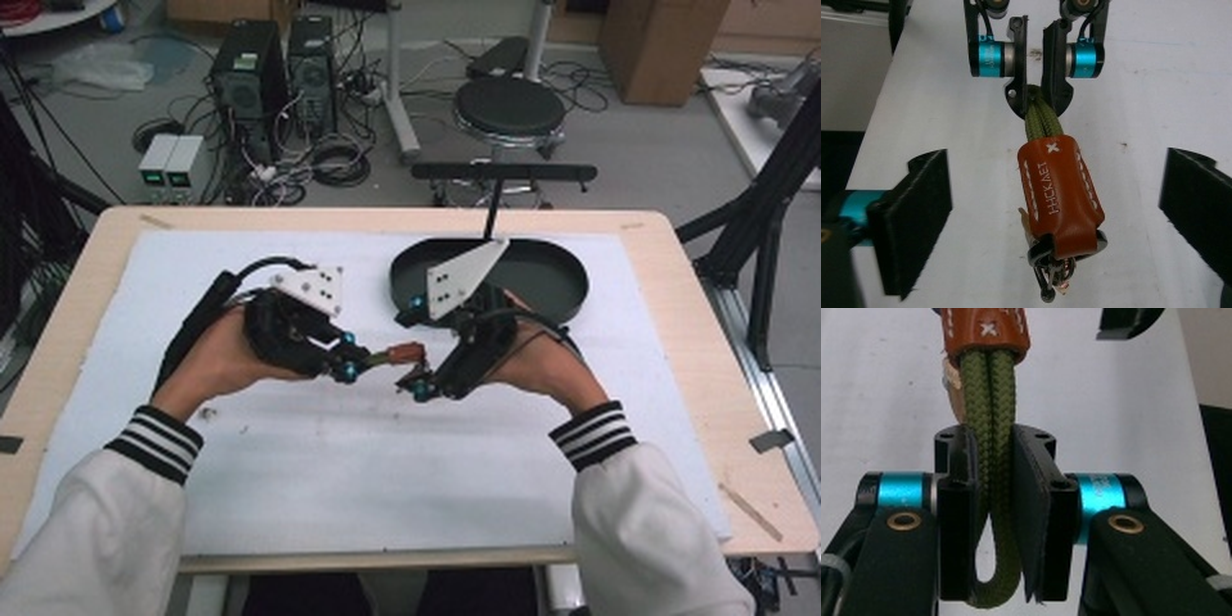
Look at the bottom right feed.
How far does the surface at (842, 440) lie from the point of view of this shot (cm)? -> ~24.2 cm
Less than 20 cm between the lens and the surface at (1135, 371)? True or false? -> false
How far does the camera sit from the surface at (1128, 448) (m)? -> ~0.275 m
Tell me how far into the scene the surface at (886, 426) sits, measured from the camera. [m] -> ~0.251 m
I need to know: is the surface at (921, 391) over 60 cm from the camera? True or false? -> false
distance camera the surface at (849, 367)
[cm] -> ~26.4 cm
